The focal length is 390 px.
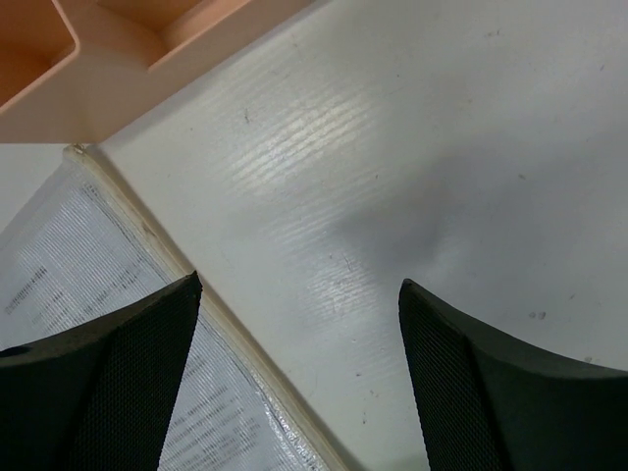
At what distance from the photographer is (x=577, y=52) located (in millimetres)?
195

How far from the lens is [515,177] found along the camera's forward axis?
0.700 feet

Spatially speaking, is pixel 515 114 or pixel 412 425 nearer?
pixel 515 114

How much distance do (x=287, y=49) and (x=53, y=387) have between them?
0.208m

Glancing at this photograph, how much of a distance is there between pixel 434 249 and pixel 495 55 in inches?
4.36

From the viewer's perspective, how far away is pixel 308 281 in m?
0.252

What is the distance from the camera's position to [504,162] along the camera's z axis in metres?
0.213

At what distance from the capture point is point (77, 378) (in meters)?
0.074

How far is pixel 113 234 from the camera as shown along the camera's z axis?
266 mm

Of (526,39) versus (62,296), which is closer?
(526,39)

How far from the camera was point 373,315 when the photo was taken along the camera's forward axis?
248 mm

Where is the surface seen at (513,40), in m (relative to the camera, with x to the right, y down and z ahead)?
(0.105, -0.103, 0.199)

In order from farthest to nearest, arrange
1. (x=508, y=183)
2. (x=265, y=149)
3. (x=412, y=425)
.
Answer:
(x=412, y=425), (x=265, y=149), (x=508, y=183)

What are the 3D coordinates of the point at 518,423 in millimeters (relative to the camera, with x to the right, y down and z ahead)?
(33, 30, 61)

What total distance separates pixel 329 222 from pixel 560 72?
0.148 meters

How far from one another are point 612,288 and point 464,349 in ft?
0.630

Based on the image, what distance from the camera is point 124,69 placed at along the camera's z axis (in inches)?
7.23
